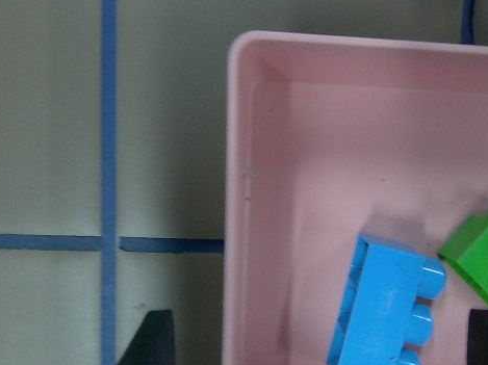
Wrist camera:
**Which way, up or down in the wrist camera picture, should the jaws move so they point straight at the blue block? Use a full sentence.**
In the gripper's camera frame, the direction toward the blue block is down.

**how far is the blue block in front of gripper along the direction its pointing
Report lengths in inches. Use a full sentence.**
To be level with the blue block, the gripper must still advance 5.6 inches.

**Measure the sideways offset of the blue block from the jaws. Report lengths in inches. Use a full sentence.**
The side-to-side move that centers the gripper on the blue block is 1.9 inches to the right.

